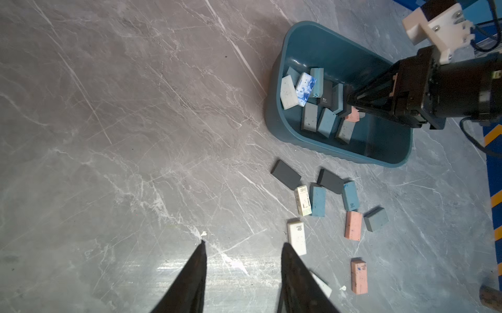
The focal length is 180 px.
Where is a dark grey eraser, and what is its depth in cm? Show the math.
Pixel: (283, 172)
Opposite edges: (274, 165), (298, 185)
Size in the image = sqrt((298 - 274)^2 + (185 - 165)^2) = 31 px
Real size: about 4.8 cm
Depth = focal length * real size / size in the image = 180 * 4.8 / 31 = 27.9 cm
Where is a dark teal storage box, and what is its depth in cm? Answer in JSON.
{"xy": [314, 47], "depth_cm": 27.7}
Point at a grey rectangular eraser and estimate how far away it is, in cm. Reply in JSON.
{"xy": [375, 218], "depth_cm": 31.4}
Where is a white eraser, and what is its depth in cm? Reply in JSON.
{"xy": [295, 227], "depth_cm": 26.5}
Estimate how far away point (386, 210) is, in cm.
33.7
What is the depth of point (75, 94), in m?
0.21
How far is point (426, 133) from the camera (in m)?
0.40
